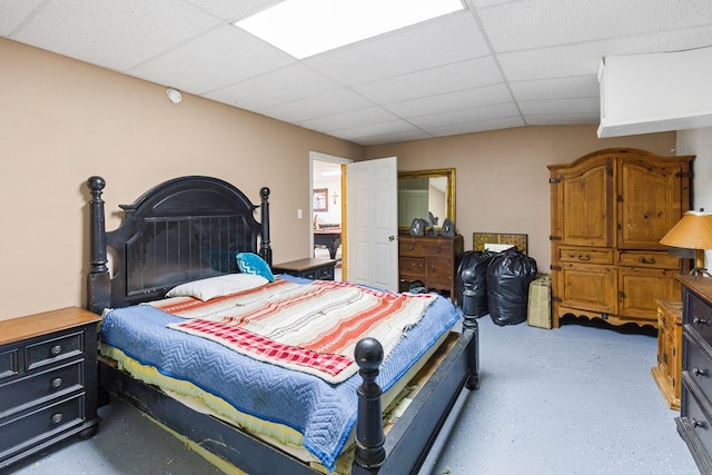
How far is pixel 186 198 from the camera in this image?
3025 millimetres

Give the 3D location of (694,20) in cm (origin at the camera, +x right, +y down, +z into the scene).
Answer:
(178, -114, 188)

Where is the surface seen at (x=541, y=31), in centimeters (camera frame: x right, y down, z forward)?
(106, -118, 205)

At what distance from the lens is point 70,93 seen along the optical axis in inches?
93.6

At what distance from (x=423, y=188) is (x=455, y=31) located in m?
3.20

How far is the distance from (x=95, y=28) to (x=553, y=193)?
4006 mm

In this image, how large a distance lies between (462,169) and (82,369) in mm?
4492

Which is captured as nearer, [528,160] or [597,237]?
[597,237]

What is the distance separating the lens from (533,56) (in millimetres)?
2371

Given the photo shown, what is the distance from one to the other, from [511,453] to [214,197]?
2.91 m

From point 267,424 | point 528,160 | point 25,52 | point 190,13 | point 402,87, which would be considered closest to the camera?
point 267,424

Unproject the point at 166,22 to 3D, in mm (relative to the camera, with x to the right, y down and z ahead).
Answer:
(-1014, -1148, 1910)

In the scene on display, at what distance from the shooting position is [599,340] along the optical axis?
3414mm

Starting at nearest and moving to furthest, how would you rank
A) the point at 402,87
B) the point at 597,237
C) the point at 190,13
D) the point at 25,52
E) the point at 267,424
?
the point at 267,424
the point at 190,13
the point at 25,52
the point at 402,87
the point at 597,237

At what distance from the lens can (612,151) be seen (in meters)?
3.44

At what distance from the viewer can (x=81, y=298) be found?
2.48 meters

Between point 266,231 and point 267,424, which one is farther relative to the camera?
point 266,231

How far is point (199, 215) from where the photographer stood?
312cm

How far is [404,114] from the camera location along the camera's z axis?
3.81 m

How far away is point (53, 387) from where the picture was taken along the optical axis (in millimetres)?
1942

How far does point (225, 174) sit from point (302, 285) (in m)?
1.34

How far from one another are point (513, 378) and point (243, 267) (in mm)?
2470

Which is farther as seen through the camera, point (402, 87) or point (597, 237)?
point (597, 237)
